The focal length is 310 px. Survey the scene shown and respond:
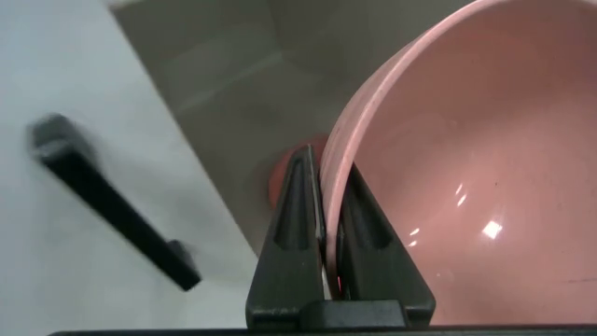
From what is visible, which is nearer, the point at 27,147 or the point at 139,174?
the point at 27,147

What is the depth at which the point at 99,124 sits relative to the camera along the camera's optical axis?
0.14 meters

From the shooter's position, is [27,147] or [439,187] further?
[439,187]

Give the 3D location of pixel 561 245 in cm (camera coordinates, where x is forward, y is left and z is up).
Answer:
(15.3, -13.6, -3.7)

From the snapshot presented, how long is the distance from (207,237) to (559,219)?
0.681 feet

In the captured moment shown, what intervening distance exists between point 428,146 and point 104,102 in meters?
0.16

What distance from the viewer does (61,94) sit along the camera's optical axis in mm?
123

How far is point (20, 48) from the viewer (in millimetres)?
110

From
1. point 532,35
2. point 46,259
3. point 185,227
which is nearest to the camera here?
point 532,35

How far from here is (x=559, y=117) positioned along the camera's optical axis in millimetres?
146

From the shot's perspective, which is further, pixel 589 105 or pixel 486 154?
pixel 486 154

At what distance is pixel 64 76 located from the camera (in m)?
0.12

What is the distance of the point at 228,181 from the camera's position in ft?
1.50

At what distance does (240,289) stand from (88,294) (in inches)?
4.77

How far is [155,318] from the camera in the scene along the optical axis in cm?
21.4

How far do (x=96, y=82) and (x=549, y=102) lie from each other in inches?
8.23

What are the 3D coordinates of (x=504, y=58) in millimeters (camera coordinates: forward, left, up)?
(132, -91, 50)

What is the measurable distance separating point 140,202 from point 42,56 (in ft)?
0.27

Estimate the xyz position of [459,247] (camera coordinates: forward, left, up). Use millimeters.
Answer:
(169, -92, -42)

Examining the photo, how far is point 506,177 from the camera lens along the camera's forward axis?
16.8 cm

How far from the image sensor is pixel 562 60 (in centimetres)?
12.8

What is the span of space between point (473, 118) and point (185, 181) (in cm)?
16.3

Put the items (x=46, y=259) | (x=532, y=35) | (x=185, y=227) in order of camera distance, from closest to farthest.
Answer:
(x=532, y=35) < (x=46, y=259) < (x=185, y=227)
